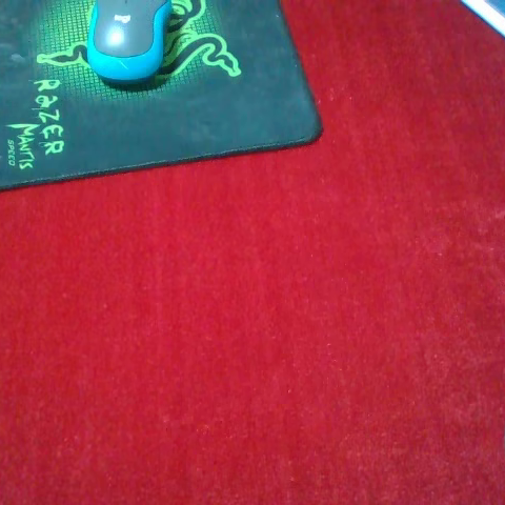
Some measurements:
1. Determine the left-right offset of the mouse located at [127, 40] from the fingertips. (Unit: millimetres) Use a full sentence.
Seen from the wrist camera, the mouse located at [127, 40] is offset from the fingertips by 66 mm to the left.
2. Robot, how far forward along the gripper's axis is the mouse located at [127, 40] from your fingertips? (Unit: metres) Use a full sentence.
The remaining forward travel before the fingers are even with the mouse located at [127, 40] is 0.370 m.
